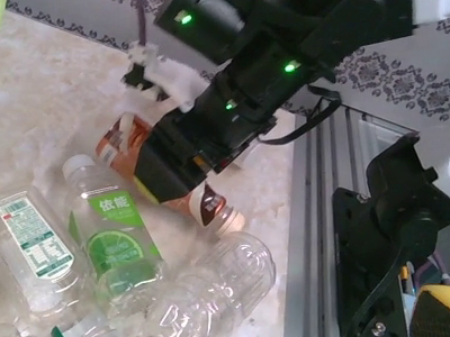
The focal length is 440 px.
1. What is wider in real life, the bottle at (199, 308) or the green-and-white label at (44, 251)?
The bottle.
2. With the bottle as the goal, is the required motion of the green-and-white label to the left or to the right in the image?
Right.
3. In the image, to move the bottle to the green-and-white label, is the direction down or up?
Up.
